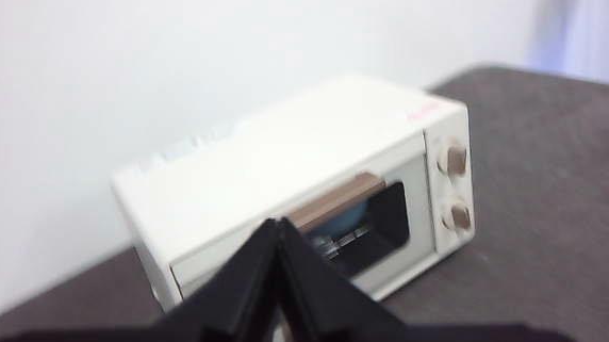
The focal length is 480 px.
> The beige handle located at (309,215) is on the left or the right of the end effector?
Right
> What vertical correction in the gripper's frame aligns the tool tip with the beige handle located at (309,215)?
5.8 inches down
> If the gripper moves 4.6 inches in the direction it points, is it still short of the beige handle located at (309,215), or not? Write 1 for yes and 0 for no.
1
